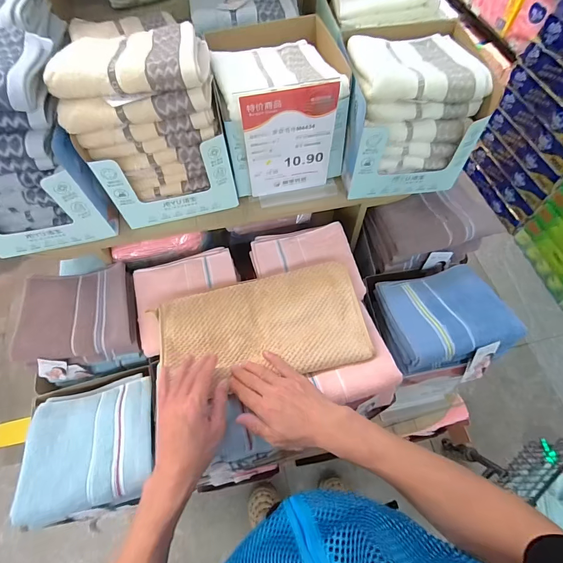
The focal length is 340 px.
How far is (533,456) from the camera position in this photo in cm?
95.6

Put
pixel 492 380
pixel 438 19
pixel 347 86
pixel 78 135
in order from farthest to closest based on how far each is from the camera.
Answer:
pixel 492 380 > pixel 438 19 > pixel 347 86 > pixel 78 135

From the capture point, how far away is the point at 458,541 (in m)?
0.34

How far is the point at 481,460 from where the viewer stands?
1.28m

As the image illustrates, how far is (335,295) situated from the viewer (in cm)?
57.8

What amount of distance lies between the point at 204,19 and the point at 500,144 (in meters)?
1.86

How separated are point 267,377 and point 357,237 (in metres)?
0.39

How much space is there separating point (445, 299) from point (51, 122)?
65.8cm

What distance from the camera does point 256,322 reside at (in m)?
0.57

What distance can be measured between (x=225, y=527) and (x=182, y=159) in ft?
4.65

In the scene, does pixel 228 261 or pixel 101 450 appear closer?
pixel 101 450

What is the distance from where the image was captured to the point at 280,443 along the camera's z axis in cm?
44.6

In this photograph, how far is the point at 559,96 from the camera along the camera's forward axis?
1434 millimetres

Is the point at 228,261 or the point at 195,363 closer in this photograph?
the point at 195,363

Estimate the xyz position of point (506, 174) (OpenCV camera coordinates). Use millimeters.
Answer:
(1248, -595, 1870)

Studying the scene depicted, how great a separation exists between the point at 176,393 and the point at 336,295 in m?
0.29

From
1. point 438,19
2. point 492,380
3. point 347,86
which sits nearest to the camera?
point 347,86

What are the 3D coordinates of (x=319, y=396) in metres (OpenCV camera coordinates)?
(0.052, 0.157, 0.461)

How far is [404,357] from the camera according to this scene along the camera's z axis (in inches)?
22.65

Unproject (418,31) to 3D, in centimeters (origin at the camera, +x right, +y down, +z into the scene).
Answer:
(23.4, -42.8, 57.8)

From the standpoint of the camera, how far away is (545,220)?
5.519 ft

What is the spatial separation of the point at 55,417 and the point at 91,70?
0.53 metres

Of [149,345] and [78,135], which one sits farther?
[149,345]
